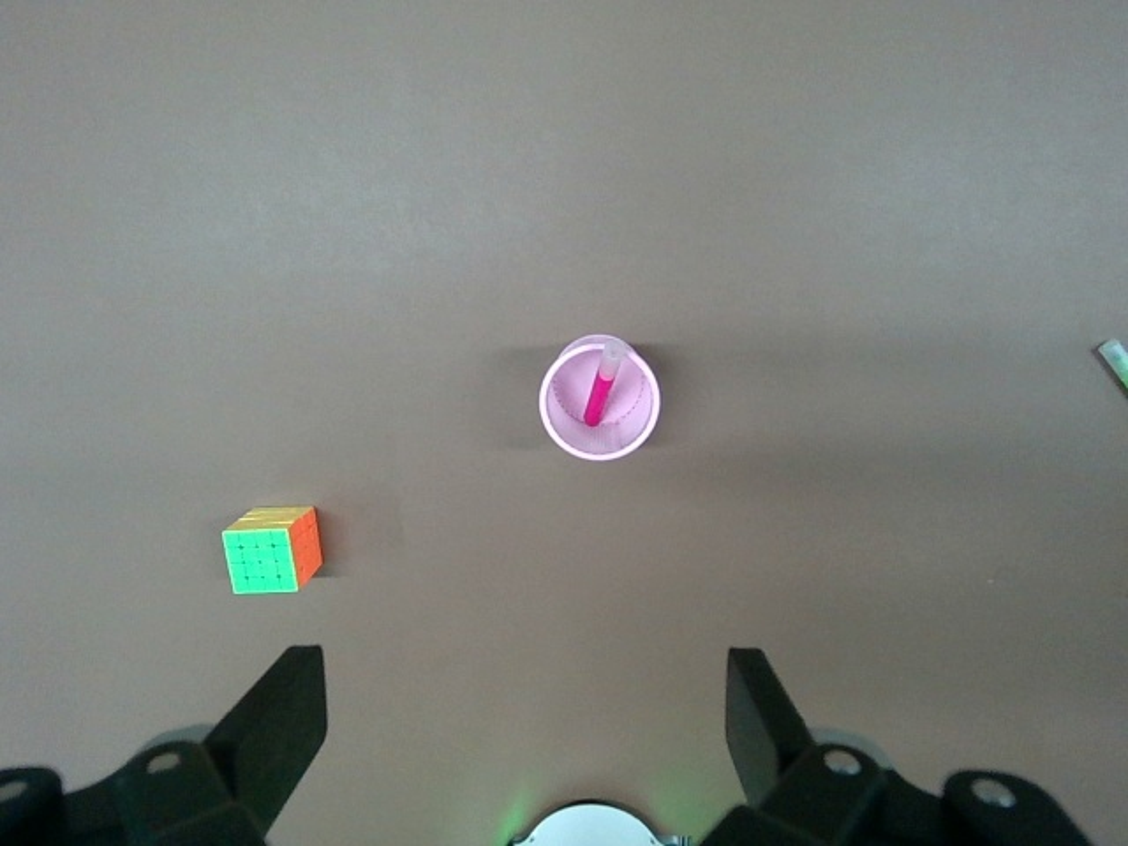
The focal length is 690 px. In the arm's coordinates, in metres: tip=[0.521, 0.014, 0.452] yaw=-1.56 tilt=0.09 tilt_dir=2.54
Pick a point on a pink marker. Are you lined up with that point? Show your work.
Pink marker: pixel (601, 393)
Going straight down, the gripper lands at: (584, 418)
Offset right in the image ≈ 0.015 m
Offset up in the image ≈ 0.027 m
Image right, in the arm's axes = (cos(yaw), sin(yaw)) = (cos(-1.56), sin(-1.56)) = (0.011, -1.000)
Image up, in the arm's axes = (-sin(yaw), cos(yaw)) = (1.000, 0.011)
Move = offset right × image right + offset up × image up = 0.015 × (0.011, -1.000) + 0.027 × (1.000, 0.011) = (0.027, -0.015) m
New position = tip + move = (0.521, 0.014) + (0.027, -0.015) = (0.548, -0.001) m
Length of the move = √(0.027² + (-0.015)²) = 0.031 m
Lined up (within 0.02 m)? 0.031 ≥ 0.02, so no
